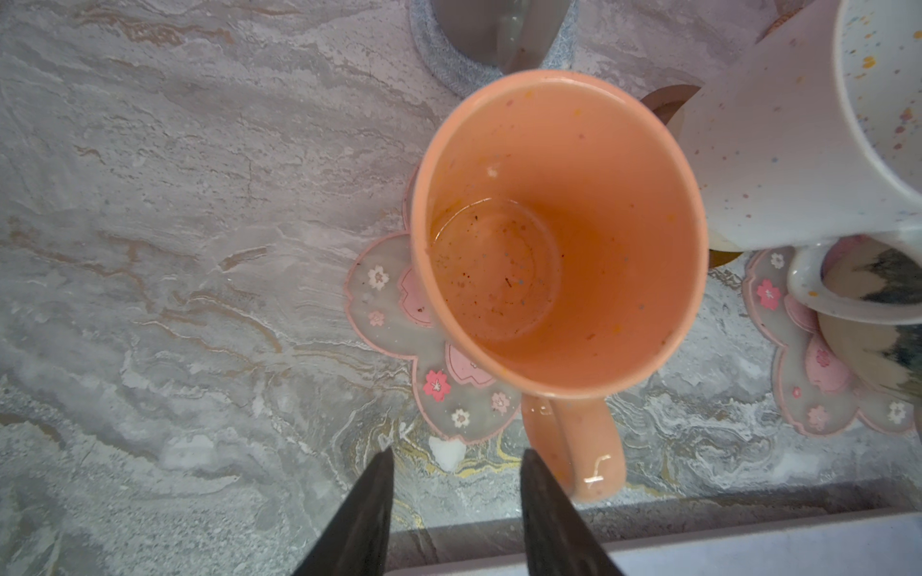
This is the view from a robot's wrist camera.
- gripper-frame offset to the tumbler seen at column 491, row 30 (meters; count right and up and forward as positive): (0.020, 0.122, 0.142)
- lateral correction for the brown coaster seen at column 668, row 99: right
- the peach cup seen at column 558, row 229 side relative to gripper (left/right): right
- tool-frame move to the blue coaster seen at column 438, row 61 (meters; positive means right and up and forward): (-0.008, 0.111, 0.160)
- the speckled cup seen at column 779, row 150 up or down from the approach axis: up
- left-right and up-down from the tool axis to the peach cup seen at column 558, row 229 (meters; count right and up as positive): (0.056, 0.034)
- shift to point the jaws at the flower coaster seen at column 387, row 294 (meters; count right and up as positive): (-0.036, 0.003)
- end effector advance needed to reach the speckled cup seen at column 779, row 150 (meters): 0.067
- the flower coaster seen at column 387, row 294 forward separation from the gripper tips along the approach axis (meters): 0.096
